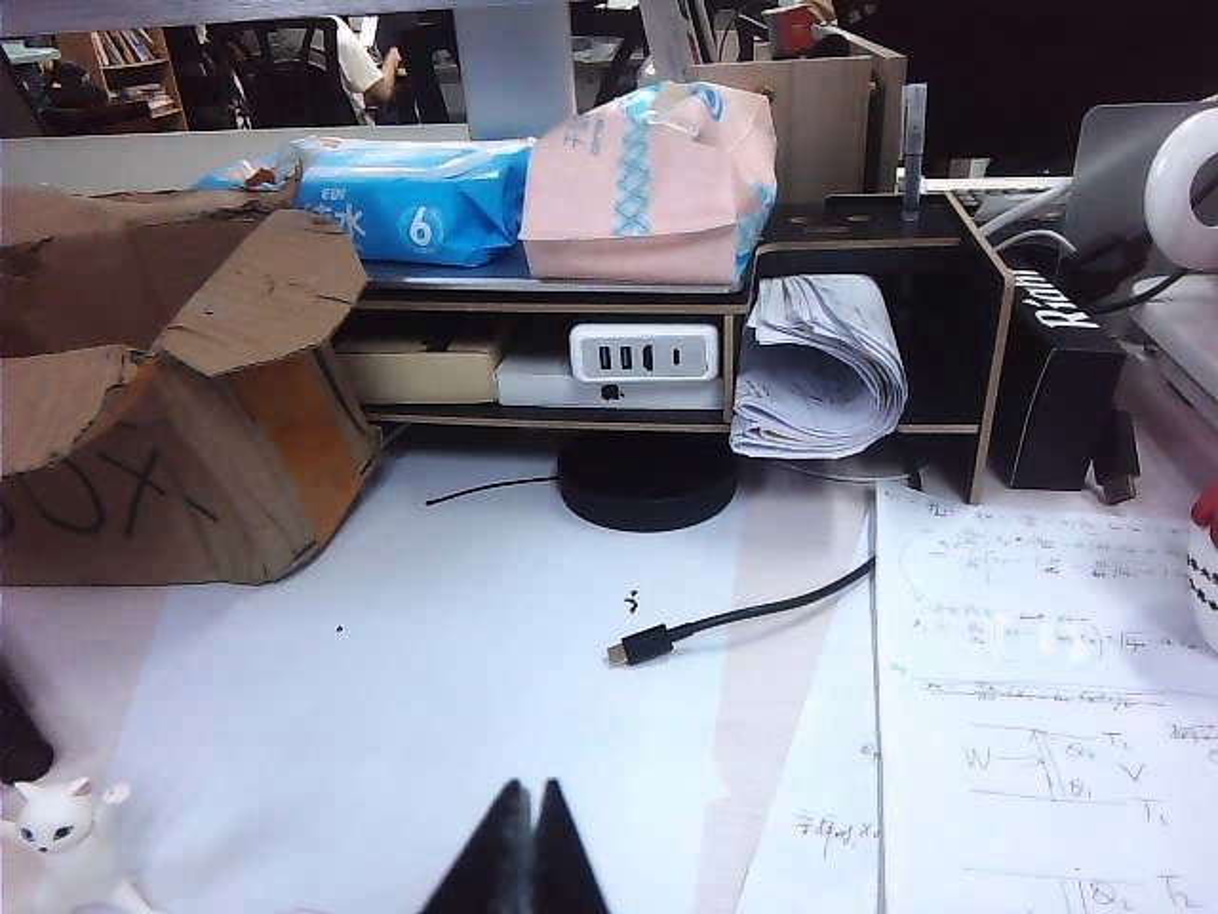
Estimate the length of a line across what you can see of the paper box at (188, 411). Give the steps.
Real span ≈ 18.8 cm
Edge pixels: (188, 193), (188, 581)
Span in pixels = 581 - 193 = 388 px
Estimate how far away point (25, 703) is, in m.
0.35
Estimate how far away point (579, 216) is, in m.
0.41
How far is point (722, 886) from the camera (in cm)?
26.4
